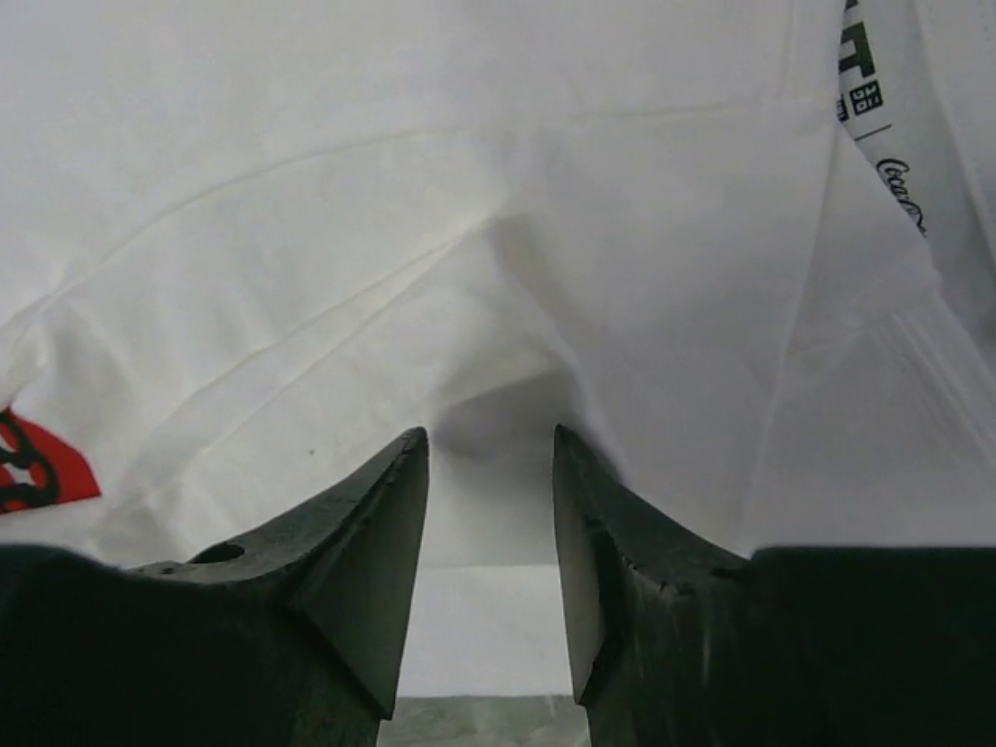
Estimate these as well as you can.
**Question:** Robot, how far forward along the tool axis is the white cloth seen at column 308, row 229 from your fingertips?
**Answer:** approximately 0.05 m

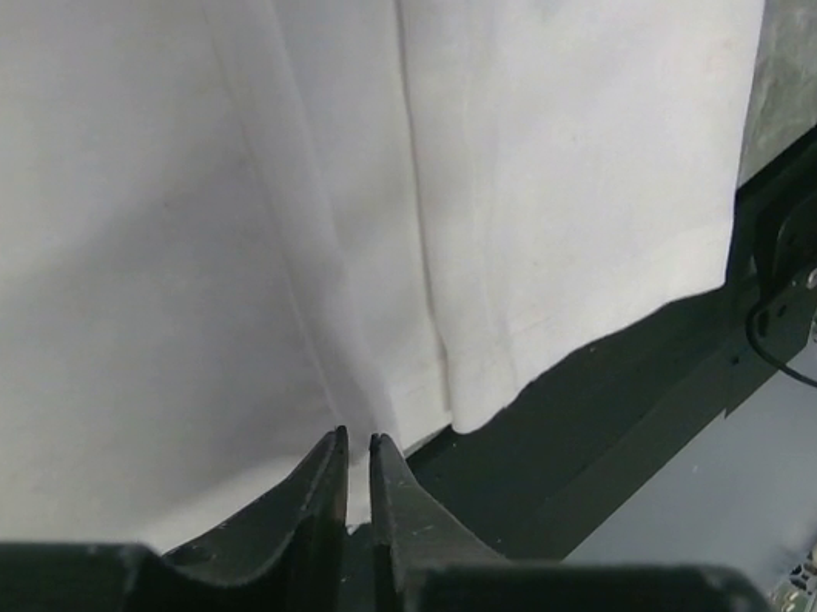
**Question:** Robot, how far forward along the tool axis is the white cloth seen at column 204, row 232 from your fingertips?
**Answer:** approximately 0.02 m

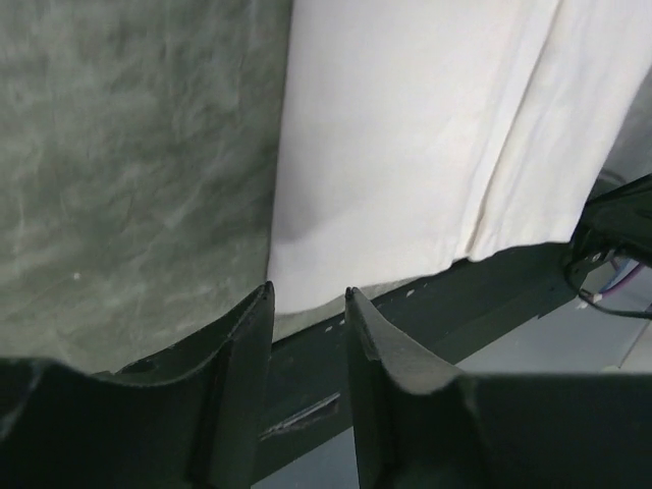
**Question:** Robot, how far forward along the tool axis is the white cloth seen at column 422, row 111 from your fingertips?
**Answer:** approximately 0.09 m

